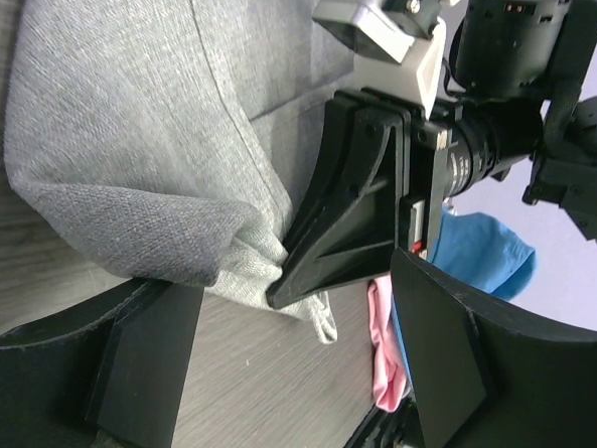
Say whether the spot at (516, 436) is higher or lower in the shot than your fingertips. Lower
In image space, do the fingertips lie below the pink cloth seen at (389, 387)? No
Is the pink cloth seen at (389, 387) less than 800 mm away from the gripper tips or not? Yes
